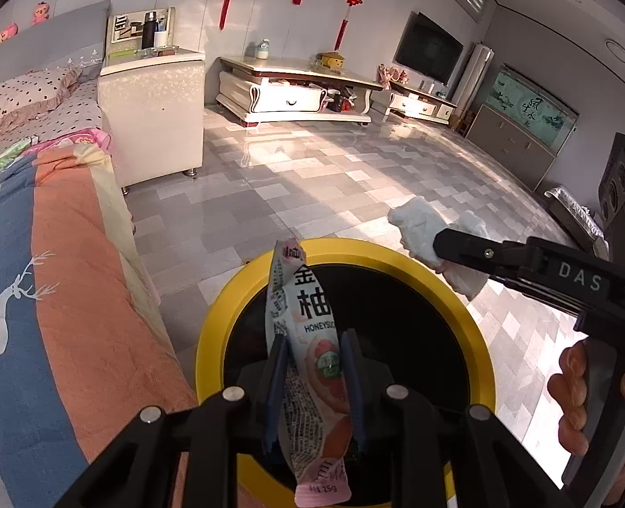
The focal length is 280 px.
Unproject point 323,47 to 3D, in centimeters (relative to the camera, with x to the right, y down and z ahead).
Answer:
(10.1, -208.2, 219.2)

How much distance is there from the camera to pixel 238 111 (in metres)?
1.774

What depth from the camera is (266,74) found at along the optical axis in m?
1.546

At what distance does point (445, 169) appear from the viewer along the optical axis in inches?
88.42

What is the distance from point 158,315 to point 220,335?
0.111 meters

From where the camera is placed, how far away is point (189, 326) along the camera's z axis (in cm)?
72.9

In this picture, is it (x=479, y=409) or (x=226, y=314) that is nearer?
(x=479, y=409)

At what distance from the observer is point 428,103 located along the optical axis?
10.981 ft

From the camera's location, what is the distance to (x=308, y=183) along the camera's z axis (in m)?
1.409

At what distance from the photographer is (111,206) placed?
30.9 centimetres

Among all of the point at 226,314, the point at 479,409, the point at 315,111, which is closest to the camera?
the point at 479,409

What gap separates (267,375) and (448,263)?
5.08 inches

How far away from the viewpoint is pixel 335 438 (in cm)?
9.8

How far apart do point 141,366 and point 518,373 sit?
4.388ft

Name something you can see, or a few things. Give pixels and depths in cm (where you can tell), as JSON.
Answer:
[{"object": "yellow-rimmed bin", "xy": [482, 349], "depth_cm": 23.2}, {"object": "bed", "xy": [68, 305]}, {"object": "tiled floor", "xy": [314, 184], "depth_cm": 141.5}, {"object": "honey-pomelo snack wrapper", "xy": [310, 327], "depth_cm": 12.0}]

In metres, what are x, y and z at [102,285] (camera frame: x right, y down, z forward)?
(-0.216, 0.028, 0.220)

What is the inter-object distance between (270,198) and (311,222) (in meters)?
0.227

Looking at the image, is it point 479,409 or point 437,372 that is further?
point 437,372
